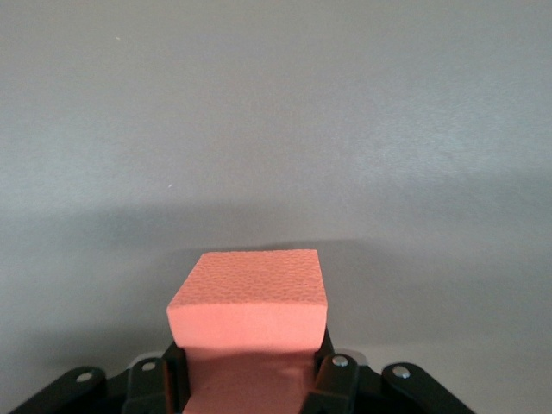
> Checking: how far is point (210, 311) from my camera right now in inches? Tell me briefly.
Relative to the camera, point (210, 311) sits at a depth of 4.7 inches.
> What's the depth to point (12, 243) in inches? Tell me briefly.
The estimated depth of point (12, 243) from the camera is 9.4 inches.
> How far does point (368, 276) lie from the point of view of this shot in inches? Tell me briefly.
From where the picture was taken, point (368, 276) is about 9.0 inches away.
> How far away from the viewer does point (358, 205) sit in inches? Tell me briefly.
From where the picture was taken, point (358, 205) is about 8.9 inches away.
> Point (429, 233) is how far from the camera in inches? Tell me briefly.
The z-distance from the camera to point (429, 233) is 8.9 inches.
